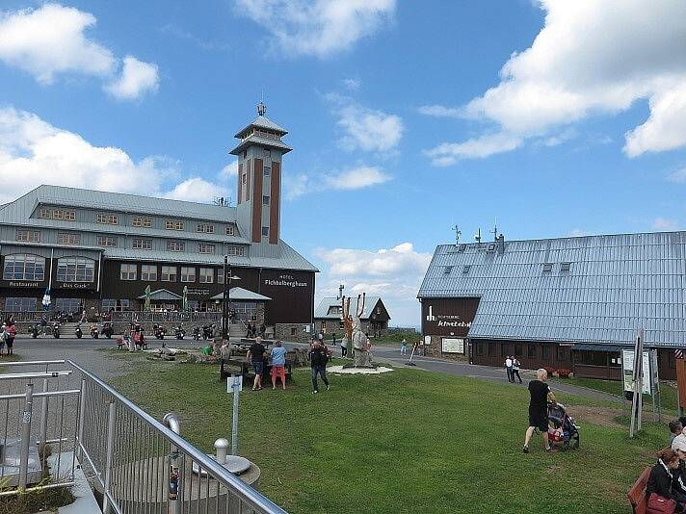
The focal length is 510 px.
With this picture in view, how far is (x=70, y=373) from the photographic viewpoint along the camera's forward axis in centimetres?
773

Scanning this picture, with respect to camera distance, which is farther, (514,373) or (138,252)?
(138,252)

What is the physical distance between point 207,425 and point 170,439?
9.05 meters

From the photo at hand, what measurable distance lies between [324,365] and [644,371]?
11.5 metres

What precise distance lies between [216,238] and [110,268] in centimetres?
1303

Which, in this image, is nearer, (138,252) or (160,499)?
(160,499)

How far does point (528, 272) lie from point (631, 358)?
83.0 ft

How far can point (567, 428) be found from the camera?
11.7 metres

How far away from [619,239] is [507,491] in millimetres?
38832

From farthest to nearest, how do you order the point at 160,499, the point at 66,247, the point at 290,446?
the point at 66,247 > the point at 290,446 > the point at 160,499

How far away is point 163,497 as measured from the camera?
440 centimetres

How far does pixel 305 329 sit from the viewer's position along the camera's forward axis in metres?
64.0

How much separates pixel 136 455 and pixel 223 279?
186 ft

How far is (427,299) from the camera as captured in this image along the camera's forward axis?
160 feet

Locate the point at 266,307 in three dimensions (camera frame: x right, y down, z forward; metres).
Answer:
(-9.28, 6.12, 61.55)

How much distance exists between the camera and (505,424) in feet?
46.2

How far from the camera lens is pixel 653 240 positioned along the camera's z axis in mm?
39816

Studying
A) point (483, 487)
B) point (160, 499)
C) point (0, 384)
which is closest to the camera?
point (160, 499)

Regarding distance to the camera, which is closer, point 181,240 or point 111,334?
point 111,334

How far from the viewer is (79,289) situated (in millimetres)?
50576

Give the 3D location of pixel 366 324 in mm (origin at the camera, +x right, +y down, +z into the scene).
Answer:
(3481, 10083, 75654)

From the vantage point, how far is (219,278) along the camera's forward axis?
197 ft

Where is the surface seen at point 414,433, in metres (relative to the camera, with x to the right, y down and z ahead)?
(1.74, 4.30, 12.41)
